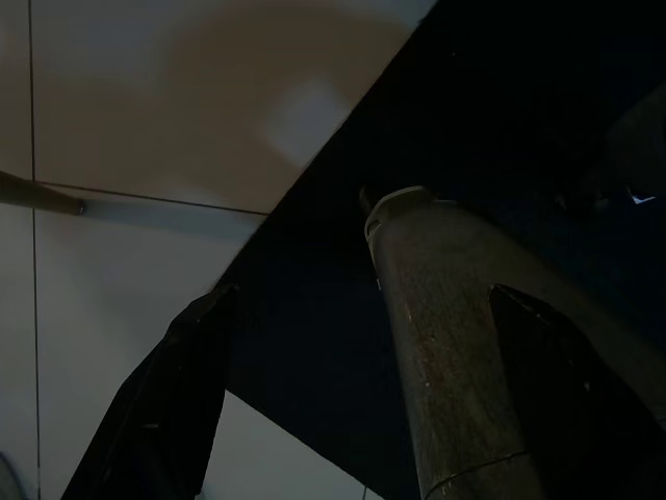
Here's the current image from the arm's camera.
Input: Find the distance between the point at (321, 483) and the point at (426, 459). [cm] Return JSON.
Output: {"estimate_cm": 37.3}
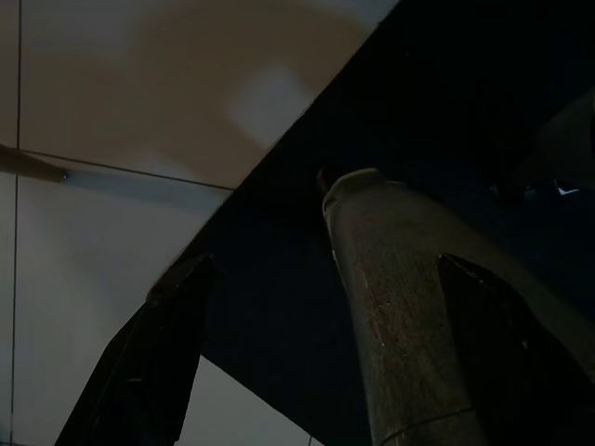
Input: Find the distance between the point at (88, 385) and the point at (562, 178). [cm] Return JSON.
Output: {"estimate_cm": 36.0}
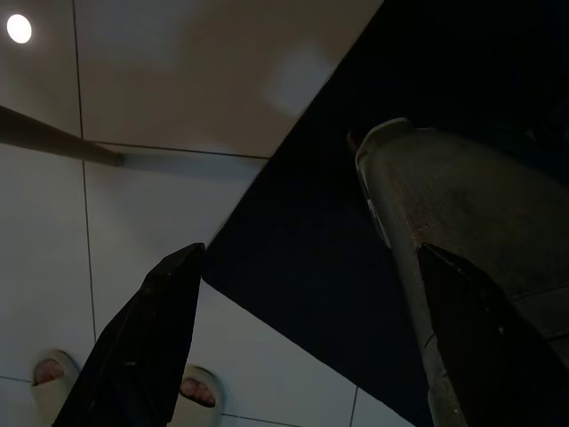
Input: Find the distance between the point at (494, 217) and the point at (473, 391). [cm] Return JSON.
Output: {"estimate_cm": 5.6}
